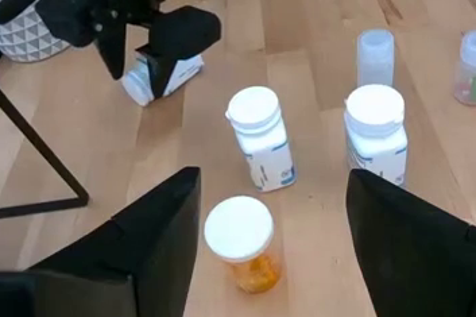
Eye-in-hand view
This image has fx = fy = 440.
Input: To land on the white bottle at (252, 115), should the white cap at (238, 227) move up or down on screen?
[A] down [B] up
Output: B
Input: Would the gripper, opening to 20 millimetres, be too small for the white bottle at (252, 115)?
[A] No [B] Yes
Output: B
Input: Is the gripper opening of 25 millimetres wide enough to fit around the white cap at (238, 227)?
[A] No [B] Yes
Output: A
